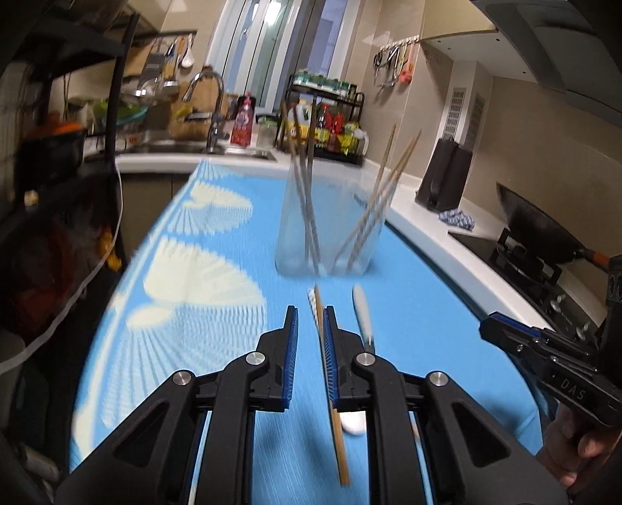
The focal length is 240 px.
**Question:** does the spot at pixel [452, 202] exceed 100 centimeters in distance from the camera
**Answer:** no

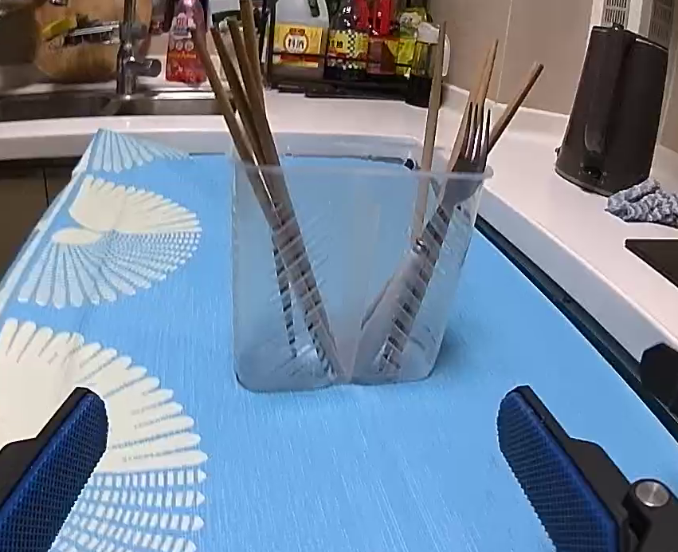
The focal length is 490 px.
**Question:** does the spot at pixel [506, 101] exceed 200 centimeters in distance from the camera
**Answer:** no

